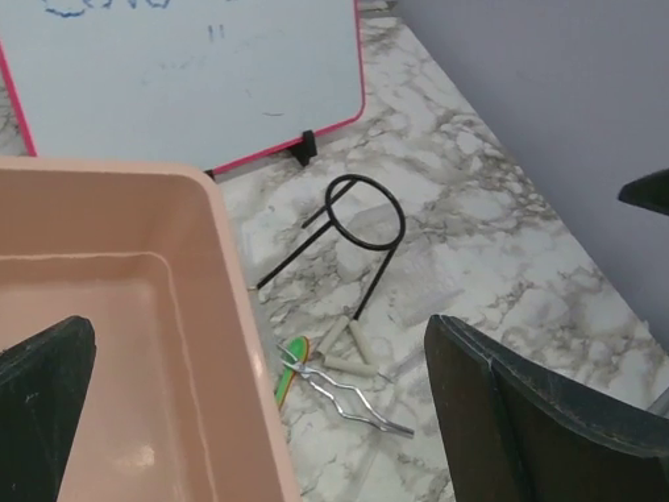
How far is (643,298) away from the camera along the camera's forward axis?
2.860 feet

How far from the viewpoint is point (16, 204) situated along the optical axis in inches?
15.03

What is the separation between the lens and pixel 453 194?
0.80 metres

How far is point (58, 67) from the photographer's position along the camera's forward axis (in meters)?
0.45

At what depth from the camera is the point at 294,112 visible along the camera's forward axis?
0.65m

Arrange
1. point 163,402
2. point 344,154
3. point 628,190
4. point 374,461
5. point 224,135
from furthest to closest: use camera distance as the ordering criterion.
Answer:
point 344,154 > point 224,135 > point 374,461 > point 163,402 > point 628,190

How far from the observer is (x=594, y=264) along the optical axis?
2.839 feet

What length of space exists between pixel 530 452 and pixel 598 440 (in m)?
0.02

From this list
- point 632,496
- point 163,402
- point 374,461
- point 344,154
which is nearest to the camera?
point 632,496

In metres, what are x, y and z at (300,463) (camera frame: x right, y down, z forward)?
(-0.030, 0.186, 0.496)

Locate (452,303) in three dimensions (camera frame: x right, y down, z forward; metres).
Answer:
(0.137, 0.062, 0.686)

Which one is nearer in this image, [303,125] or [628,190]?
[628,190]

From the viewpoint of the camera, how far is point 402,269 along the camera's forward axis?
67.7 cm

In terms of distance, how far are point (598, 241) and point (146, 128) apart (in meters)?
0.69

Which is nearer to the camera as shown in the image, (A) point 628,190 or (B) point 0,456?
(B) point 0,456

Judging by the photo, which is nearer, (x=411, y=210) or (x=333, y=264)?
(x=333, y=264)

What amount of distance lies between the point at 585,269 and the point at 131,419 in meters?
0.67

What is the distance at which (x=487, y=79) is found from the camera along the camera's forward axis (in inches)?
37.54

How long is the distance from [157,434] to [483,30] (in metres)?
0.80

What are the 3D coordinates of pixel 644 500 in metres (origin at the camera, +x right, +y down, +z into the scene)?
(0.033, 0.027, 0.063)

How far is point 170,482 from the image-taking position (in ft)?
1.43

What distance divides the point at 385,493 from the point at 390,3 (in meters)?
0.83

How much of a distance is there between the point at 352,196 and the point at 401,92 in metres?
0.25
